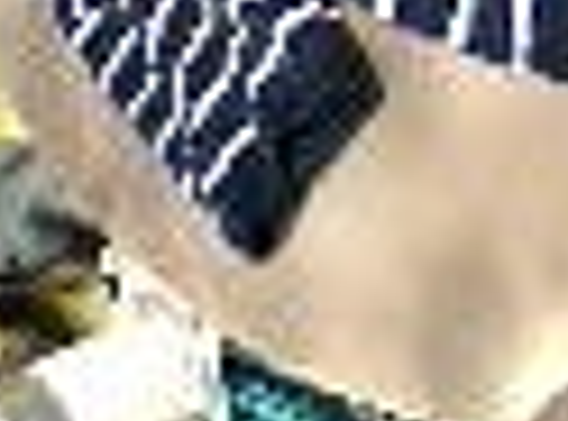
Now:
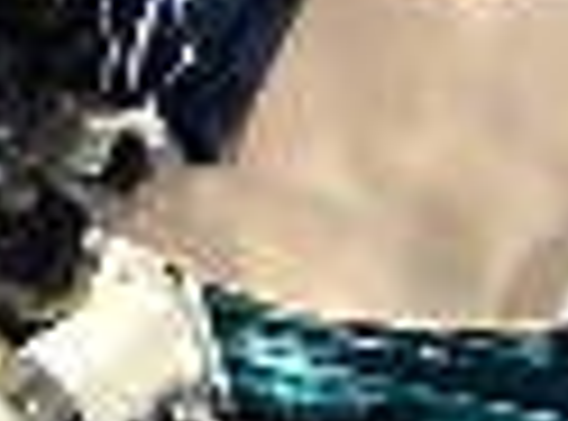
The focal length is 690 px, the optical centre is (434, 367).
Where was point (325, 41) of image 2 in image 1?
[396, 150]
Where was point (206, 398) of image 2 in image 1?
out of view
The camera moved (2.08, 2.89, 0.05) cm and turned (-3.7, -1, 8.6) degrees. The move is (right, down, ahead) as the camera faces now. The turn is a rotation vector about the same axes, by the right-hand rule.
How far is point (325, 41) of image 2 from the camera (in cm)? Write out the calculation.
Same point in image 1: (396, 150)
Lens distortion: too large to triangulate
Estimated depth ≈ 29.1 cm
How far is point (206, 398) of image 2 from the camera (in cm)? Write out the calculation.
Same point in image 1: out of view, so can't triangulate
Estimated depth ≈ 57.5 cm
